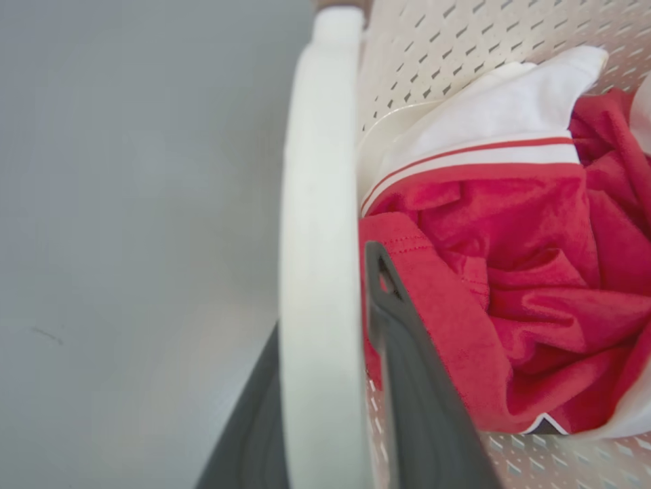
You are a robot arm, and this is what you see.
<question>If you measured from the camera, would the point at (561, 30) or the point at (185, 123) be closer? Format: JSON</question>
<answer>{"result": "point at (561, 30)"}</answer>
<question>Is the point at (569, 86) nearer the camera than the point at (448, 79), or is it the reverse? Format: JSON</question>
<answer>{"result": "point at (569, 86)"}</answer>
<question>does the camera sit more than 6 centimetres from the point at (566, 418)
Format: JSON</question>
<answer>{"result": true}</answer>
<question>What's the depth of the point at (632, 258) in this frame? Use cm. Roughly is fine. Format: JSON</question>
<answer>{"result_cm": 13}</answer>
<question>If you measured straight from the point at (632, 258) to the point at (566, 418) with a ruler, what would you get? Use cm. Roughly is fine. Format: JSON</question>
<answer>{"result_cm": 8}</answer>
